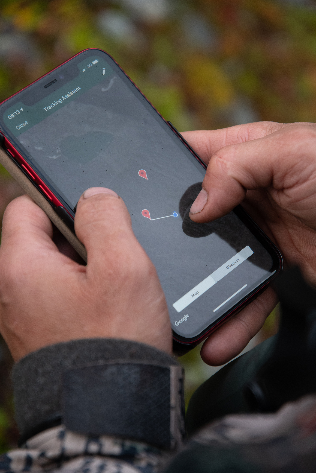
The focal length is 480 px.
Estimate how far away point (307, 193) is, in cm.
22.4
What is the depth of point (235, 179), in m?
0.226
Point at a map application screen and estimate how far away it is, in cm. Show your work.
Position in the image: (145, 182)
Endpoints: (55, 90), (240, 298)
Apparent span = sqrt((240 - 55)^2 + (298 - 90)^2) = 278 px
Real span: about 13.6 cm
Depth = focal length * real span / apparent span = 480 * 13.6 / 278 = 23.5 cm
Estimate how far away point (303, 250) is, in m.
0.256
